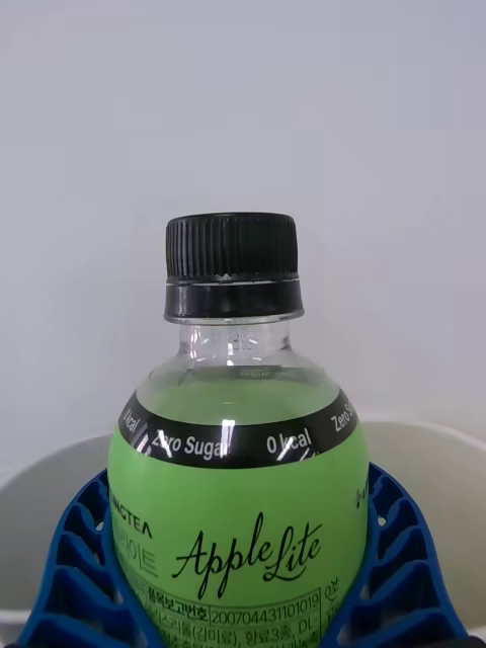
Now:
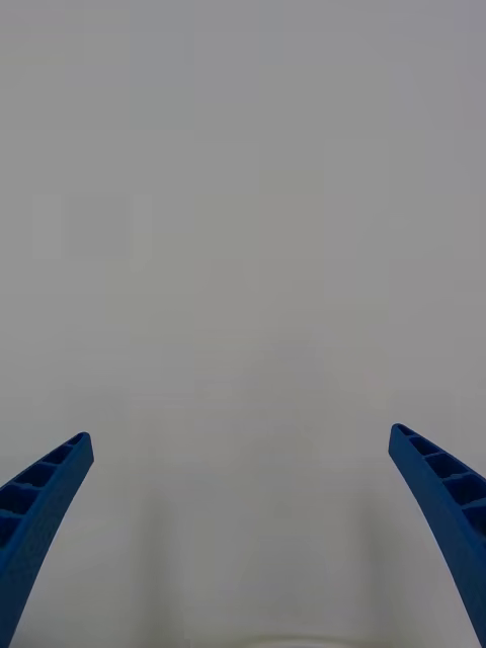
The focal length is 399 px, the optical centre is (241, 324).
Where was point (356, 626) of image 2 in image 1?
[405, 415]
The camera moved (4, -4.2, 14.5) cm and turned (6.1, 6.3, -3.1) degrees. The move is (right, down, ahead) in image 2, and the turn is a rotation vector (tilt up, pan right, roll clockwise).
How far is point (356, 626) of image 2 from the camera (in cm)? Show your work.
Same point in image 1: (405, 415)
Lens distortion: small
With the camera's turn undone = (405, 415) rotated by (-6.1, -6.3, 3.1) degrees = (354, 464)
Disparity in y = 464 − 626 = -162 px
Pixels from centre = 464 − 324 = 140 px
Depth = (focal length × move down − pixels from centre × move ahead) / disparity = (399 × (-4.2) − 140 × 14.5) / (-162) = (-1675.8 − 2030) / (-162) = -3705.8 / (-162) = 22.9 cm
